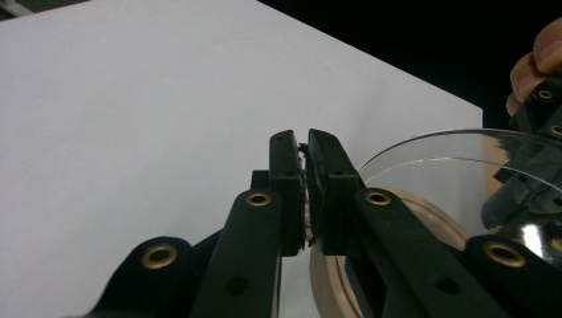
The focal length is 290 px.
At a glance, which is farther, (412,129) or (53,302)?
(412,129)

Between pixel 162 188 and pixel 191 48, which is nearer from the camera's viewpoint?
pixel 162 188

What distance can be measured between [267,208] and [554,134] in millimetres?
139

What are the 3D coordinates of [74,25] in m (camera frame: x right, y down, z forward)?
(-0.228, -0.148, 0.317)

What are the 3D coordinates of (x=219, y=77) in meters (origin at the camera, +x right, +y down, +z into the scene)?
(-0.069, -0.092, 0.327)

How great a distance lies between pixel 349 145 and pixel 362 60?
21.2 centimetres

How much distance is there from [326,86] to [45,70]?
297 millimetres

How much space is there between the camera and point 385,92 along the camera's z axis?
40.1 centimetres

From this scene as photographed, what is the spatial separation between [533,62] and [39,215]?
0.305m

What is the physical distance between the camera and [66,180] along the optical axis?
19.3 centimetres

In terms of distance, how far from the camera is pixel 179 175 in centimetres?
22.2

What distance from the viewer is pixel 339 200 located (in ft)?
0.269

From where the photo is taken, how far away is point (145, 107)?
0.260 m

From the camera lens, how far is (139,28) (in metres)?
0.351

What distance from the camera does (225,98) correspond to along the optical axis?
304 millimetres

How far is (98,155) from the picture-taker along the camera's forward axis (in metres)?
0.213

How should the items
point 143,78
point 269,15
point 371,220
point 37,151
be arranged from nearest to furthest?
1. point 371,220
2. point 37,151
3. point 143,78
4. point 269,15
